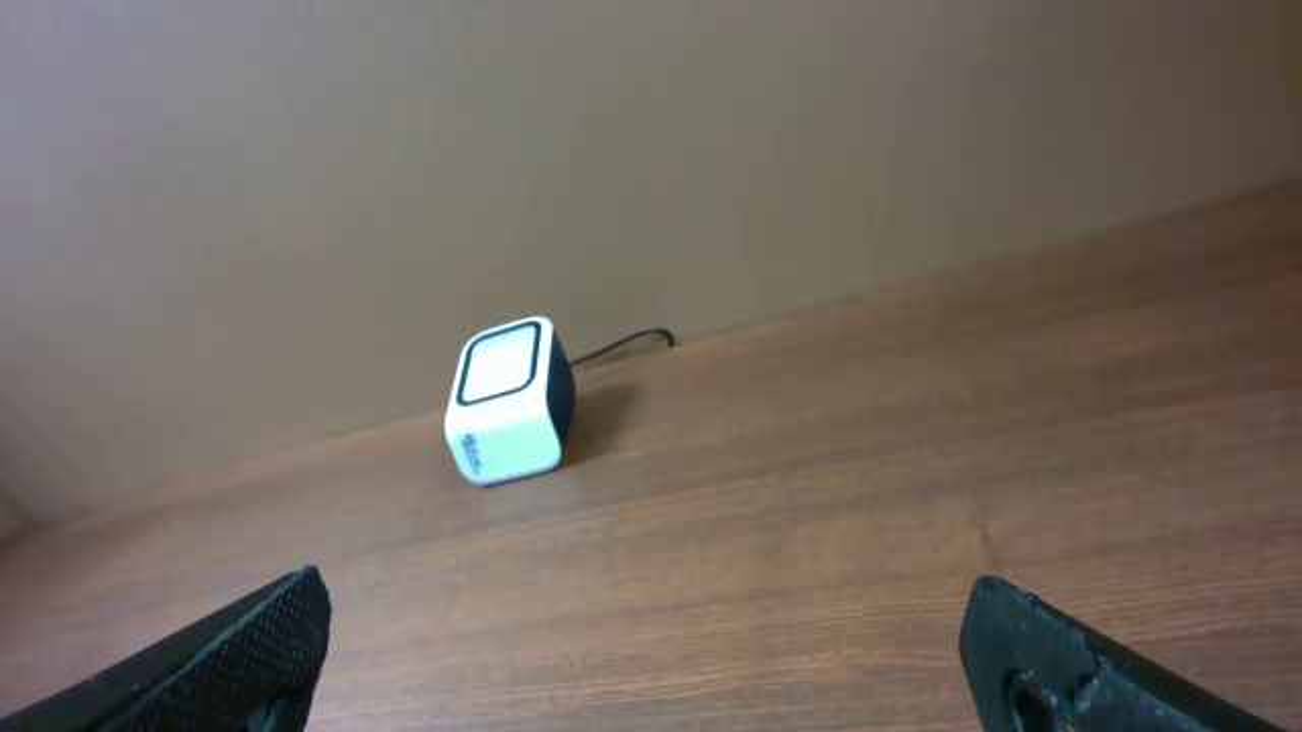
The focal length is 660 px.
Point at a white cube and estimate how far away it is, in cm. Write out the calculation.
Pixel: (509, 415)
Edge pixels: (445, 417), (571, 386)
Span in the image = √((571 - 445)² + (417 - 386)²) = 130 px
True span ≈ 10.5 cm
Depth = focal length · true span / span in the image = 660 · 10.5 / 130 = 53.3 cm
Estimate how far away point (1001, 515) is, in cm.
32.5
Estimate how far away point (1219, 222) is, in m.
0.499
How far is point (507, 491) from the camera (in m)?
0.513
